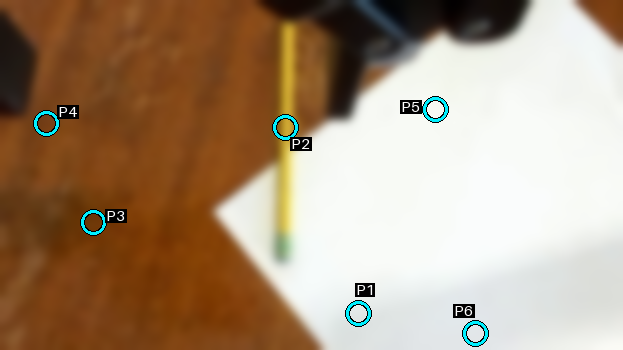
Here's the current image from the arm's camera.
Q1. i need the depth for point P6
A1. about 316 millimetres

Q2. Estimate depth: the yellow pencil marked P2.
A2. about 322 millimetres

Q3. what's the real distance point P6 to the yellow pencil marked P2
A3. about 159 millimetres

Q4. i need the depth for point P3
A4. about 298 millimetres

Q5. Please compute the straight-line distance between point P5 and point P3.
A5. about 215 millimetres

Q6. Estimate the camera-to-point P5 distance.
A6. about 345 millimetres

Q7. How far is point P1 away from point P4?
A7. about 208 millimetres

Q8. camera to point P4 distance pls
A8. about 307 millimetres

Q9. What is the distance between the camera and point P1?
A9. about 309 millimetres

